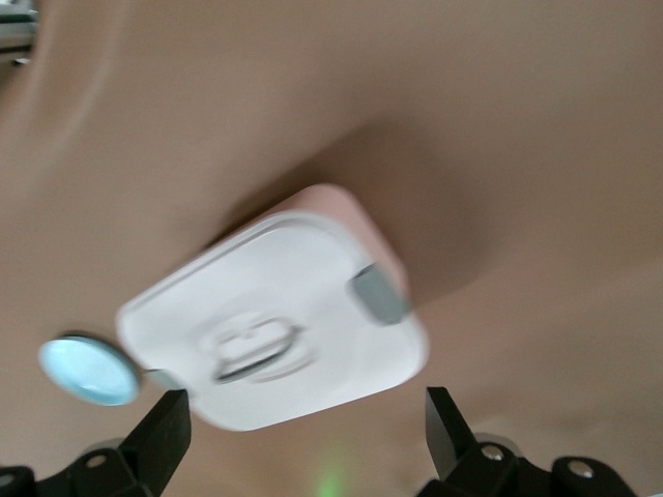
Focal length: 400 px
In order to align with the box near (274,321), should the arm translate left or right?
Left.

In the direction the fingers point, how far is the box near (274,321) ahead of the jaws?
Roughly 0.258 m.

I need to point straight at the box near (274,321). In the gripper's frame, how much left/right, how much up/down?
Left 0.050 m and down 0.046 m.

